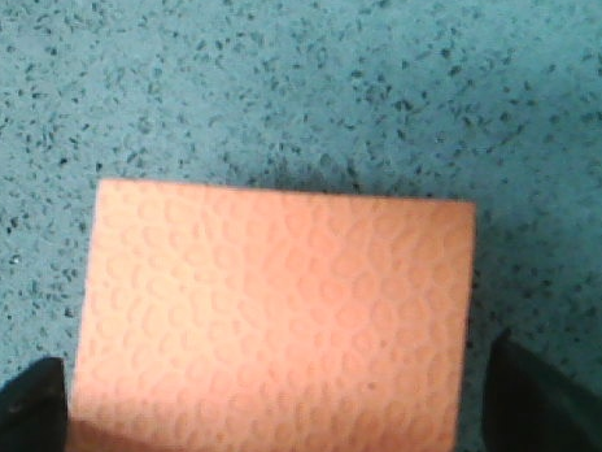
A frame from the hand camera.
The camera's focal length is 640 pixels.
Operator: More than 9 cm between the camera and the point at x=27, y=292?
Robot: Yes.
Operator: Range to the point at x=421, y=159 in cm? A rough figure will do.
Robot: 16 cm.
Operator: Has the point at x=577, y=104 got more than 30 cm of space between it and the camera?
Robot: No.
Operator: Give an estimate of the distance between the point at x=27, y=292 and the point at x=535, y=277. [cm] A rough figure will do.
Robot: 13 cm.
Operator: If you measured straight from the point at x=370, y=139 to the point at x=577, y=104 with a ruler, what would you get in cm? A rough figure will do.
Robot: 5 cm.
